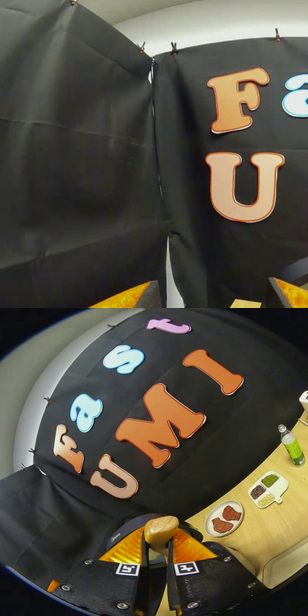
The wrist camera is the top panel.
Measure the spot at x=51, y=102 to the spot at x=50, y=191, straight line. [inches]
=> 11.2 in
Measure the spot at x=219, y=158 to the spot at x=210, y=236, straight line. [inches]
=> 16.1 in
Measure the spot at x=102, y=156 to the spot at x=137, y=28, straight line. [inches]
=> 45.0 in
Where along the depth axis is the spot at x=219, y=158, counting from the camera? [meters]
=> 0.894 m
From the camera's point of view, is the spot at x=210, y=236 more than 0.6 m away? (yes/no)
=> Yes
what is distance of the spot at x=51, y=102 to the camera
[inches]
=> 24.0 in
